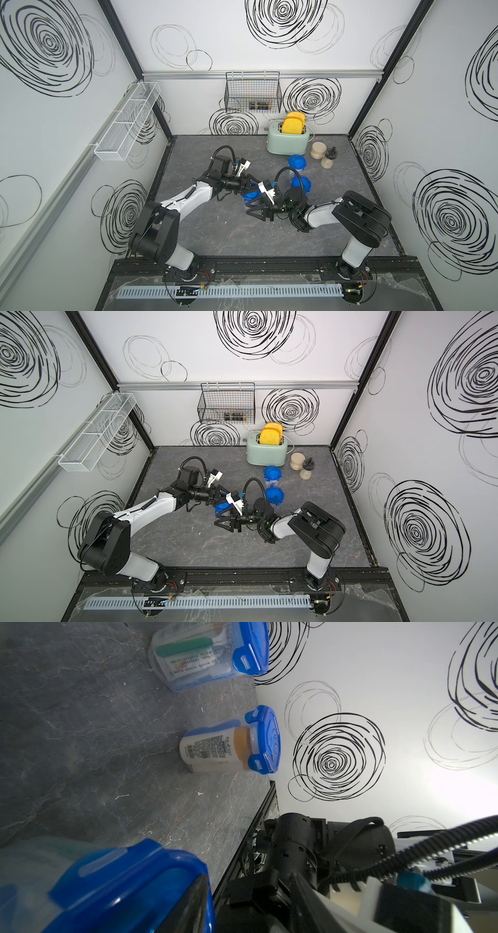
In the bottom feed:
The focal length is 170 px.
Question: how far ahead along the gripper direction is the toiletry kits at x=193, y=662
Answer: 192 millimeters

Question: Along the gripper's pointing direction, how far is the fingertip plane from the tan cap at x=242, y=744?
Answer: 160 millimeters

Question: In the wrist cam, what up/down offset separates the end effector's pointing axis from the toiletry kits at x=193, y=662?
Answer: up 112 millimeters

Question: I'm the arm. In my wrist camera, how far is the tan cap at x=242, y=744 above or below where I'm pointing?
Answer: up 23 millimeters

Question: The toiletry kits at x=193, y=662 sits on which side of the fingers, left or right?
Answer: left

